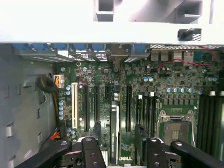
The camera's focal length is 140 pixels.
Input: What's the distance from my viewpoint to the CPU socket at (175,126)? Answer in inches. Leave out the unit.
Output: 10.7
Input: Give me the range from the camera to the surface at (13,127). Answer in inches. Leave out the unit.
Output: 6.0
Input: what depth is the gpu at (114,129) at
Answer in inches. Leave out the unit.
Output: 7.7
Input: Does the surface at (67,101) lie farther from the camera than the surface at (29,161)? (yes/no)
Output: Yes.
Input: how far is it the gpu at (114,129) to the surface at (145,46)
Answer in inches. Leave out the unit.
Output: 4.7
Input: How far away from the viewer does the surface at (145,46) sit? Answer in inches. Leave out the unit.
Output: 5.9
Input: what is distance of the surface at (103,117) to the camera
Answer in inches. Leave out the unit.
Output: 10.6
